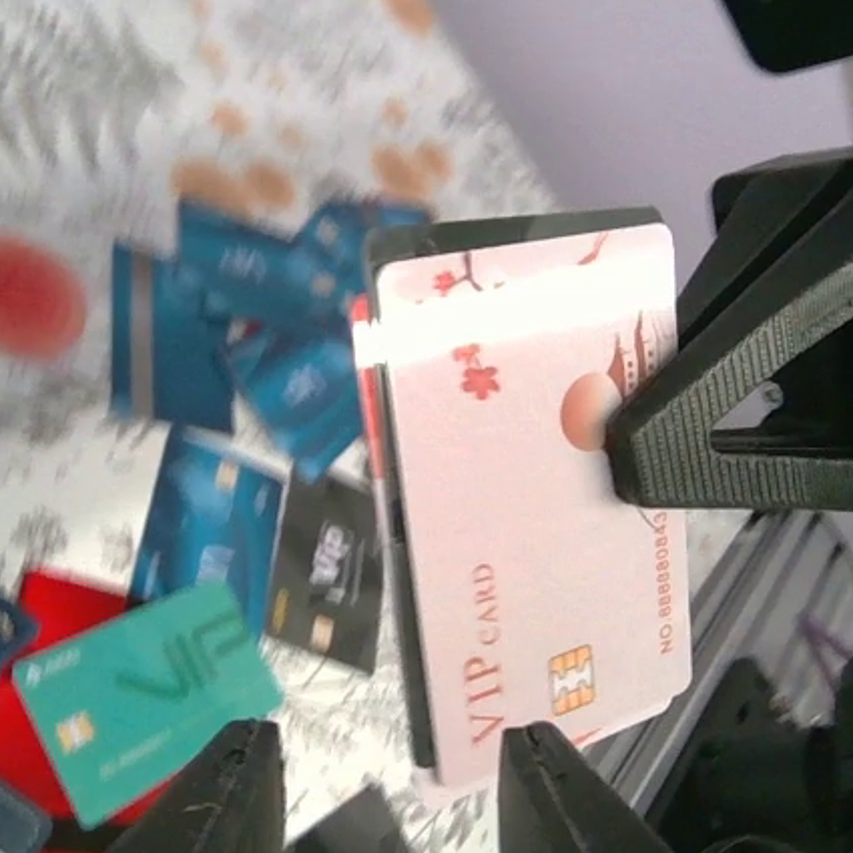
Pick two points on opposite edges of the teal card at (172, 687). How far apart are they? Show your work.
Real size: about 8.2 cm
Endpoints: (46, 748), (256, 648)
Apparent size = sqrt((256 - 46)^2 + (748 - 648)^2) = 233 px
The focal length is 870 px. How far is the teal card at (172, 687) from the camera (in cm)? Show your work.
Distance from the camera = focal length * real size / apparent size = 870 * 8.2 / 233 = 30.6 cm
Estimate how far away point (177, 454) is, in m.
0.341
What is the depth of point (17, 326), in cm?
32.1
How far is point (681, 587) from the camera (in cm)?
15.2
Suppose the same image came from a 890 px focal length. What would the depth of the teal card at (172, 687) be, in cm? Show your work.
Distance from the camera = focal length * real size / apparent size = 890 * 8.2 / 233 = 31.3 cm
